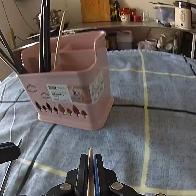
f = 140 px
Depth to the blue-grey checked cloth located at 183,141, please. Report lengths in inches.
~7.5 in
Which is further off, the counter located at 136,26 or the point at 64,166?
the counter located at 136,26
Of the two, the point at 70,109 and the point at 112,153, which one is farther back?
the point at 70,109
